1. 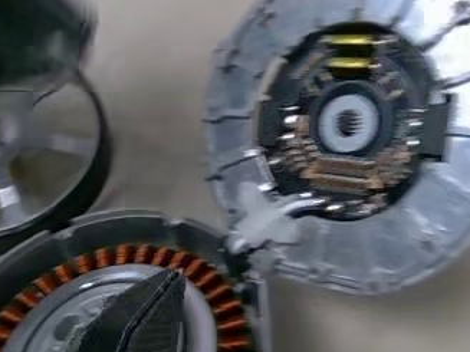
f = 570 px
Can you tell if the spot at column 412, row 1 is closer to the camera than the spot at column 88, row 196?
Yes.
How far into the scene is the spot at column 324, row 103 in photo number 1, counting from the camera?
13.8cm.
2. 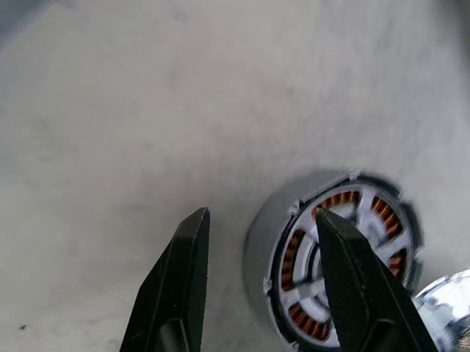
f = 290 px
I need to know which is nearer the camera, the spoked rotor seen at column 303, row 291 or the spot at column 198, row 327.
The spot at column 198, row 327.
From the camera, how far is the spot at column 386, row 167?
15.9cm.
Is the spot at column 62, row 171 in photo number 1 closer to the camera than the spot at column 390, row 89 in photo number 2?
No.
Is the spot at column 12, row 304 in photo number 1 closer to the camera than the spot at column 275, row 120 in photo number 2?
No.
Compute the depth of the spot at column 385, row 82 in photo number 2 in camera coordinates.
16.0cm.
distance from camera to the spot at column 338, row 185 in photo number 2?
12.4cm.
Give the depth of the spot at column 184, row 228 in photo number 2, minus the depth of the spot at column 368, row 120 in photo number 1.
-4.8cm.
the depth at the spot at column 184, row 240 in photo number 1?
15.7cm.
